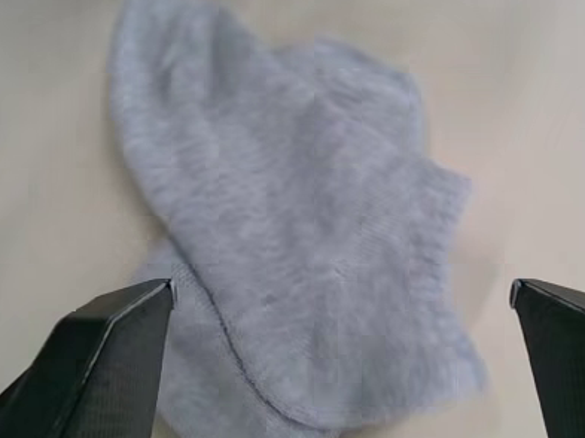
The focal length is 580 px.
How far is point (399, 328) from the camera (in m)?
0.16
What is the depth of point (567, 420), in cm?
8.3
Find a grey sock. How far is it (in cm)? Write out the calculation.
Location: (311, 225)
Edge pixels: (185, 257), (389, 142)
Size in pixels = √((389 − 185)² + (257 − 142)²) = 234 px
Actual size ≈ 7.6 cm
Depth = focal length × actual size ÷ size in pixels = 580 × 7.6 ÷ 234 = 18.8 cm
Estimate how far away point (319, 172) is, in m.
0.18
